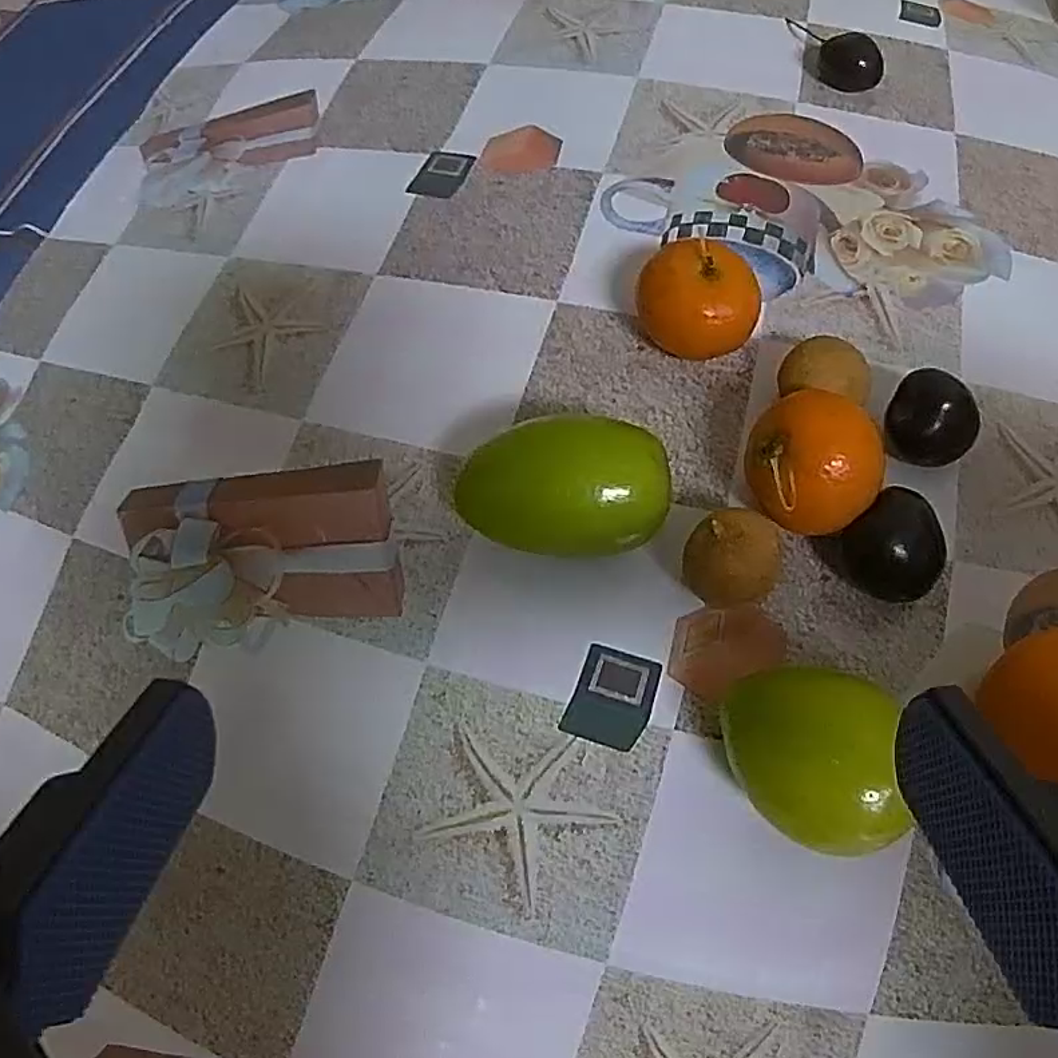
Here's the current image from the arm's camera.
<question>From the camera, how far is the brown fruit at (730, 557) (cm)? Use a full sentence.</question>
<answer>The brown fruit at (730, 557) sits 19.6cm from the camera.</answer>
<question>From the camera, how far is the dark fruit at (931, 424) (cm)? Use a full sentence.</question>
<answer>The dark fruit at (931, 424) sits 20.8cm from the camera.</answer>
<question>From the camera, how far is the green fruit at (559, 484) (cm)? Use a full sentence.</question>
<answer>The green fruit at (559, 484) sits 19.9cm from the camera.</answer>
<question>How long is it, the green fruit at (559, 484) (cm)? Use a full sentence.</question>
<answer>At its longest, the green fruit at (559, 484) measures roughly 5.4cm.</answer>
